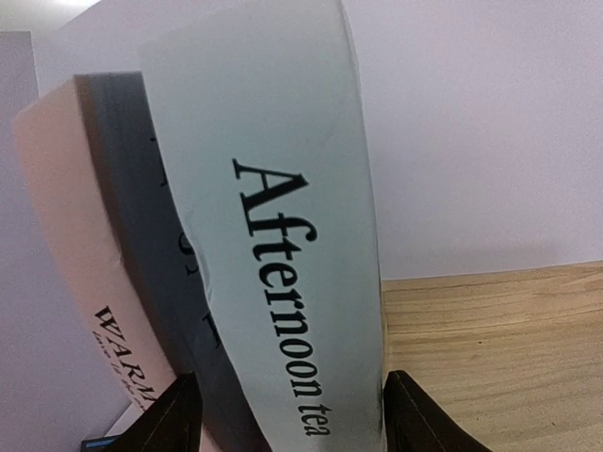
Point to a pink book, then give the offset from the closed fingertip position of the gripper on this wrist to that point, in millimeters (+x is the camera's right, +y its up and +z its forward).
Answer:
[87, 226], offset (-55, 52, -18)

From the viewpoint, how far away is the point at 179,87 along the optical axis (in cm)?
5.7

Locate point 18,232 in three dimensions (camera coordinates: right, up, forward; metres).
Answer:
(-0.558, -0.011, 0.489)

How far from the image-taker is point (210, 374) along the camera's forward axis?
0.105 metres

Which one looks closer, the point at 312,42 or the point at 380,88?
the point at 312,42

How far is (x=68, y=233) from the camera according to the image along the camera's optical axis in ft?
0.256

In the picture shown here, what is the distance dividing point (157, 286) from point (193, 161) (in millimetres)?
44

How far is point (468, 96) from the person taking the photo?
1.101ft

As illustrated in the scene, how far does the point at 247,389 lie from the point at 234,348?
0.017 meters

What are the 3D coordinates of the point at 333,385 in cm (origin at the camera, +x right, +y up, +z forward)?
(1.0, -4.3, 8.0)

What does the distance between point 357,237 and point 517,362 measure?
23.8 centimetres

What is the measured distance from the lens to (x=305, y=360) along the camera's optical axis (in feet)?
0.254

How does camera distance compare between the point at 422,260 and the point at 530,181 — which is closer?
the point at 530,181

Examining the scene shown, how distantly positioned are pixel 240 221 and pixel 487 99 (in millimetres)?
394

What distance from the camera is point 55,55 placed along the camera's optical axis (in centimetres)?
47.2

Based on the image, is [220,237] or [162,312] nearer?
[220,237]

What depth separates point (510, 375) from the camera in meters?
0.191

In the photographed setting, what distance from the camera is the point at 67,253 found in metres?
0.081
